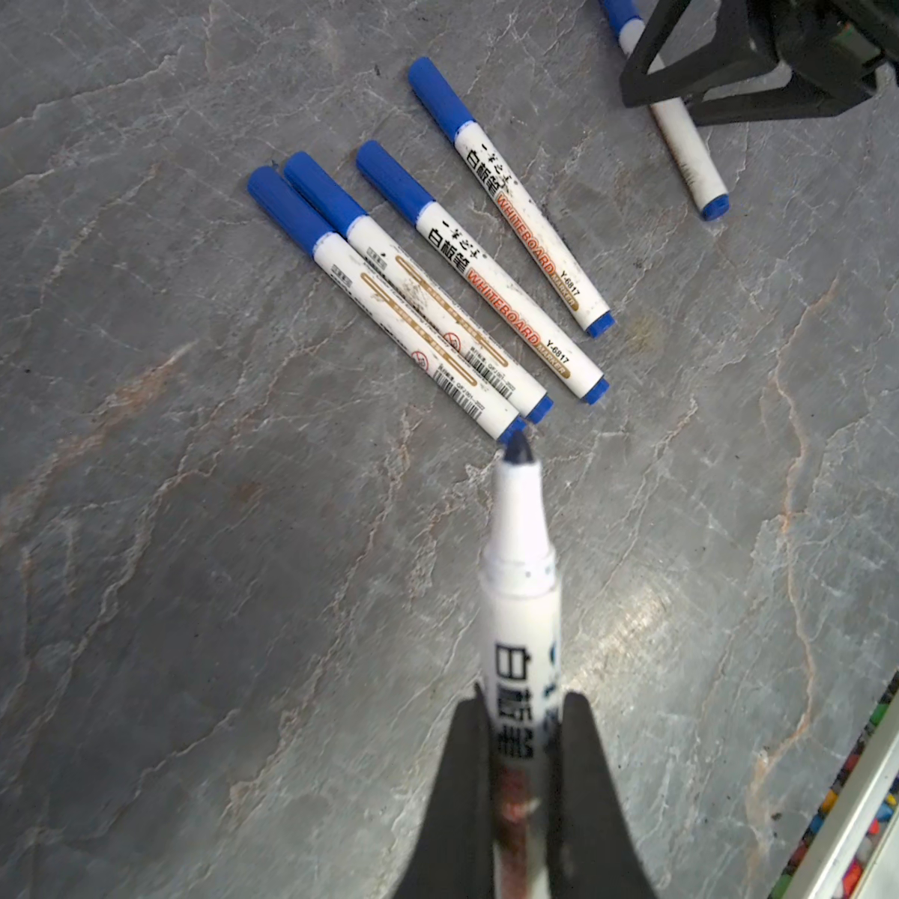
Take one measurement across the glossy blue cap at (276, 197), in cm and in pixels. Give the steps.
Actual size ≈ 3.4 cm
Opposite edges: (253, 173), (318, 240)
Size in the image = √((318 − 253)² + (240 − 173)²) = 93 px
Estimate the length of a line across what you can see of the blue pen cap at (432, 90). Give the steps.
Actual size ≈ 3.4 cm
Opposite edges: (413, 64), (461, 127)
Size in the image = √((461 − 413)² + (127 − 64)²) = 79 px
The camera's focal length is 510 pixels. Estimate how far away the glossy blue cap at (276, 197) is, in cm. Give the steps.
Depth = focal length × actual size / size in the image = 510 × 3.4 / 93 = 18.6 cm
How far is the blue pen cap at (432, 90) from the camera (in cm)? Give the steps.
Depth = focal length × actual size / size in the image = 510 × 3.4 / 79 = 21.9 cm
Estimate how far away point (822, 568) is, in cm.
23.8
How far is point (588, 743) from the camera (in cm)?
7.3
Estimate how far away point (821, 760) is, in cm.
21.9
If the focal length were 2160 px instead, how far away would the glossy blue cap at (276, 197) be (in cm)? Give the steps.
Depth = focal length × actual size / size in the image = 2160 × 3.4 / 93 = 79.0 cm
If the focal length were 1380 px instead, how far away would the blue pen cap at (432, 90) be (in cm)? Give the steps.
Depth = focal length × actual size / size in the image = 1380 × 3.4 / 79 = 59.4 cm
